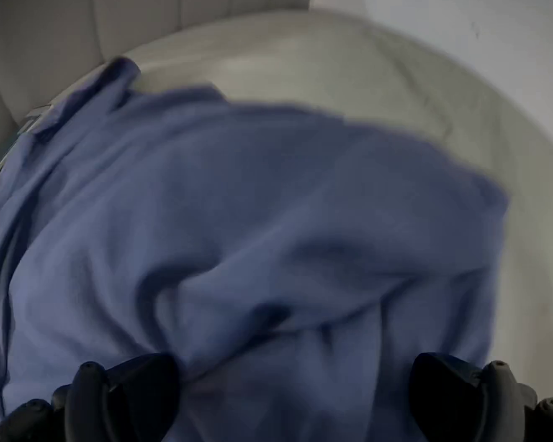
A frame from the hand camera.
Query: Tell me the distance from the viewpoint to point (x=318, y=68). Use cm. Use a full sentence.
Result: The photo places point (x=318, y=68) at a depth of 21.4 cm.
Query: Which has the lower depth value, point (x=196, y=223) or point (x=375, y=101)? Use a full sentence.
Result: Of point (x=375, y=101) and point (x=196, y=223), the one nearer the lens is point (x=196, y=223).
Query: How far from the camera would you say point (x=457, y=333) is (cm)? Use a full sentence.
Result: The distance between the lens and point (x=457, y=333) is 11.1 cm.
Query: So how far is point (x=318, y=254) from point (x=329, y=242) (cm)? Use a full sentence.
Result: The distance from point (x=318, y=254) to point (x=329, y=242) is 1.0 cm.
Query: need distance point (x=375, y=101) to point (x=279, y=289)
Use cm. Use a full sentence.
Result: The straight-line distance between point (x=375, y=101) and point (x=279, y=289) is 18.4 cm.
